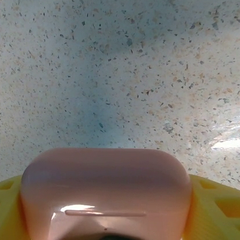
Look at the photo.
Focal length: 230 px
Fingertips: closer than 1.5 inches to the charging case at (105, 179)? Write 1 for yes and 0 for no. 1
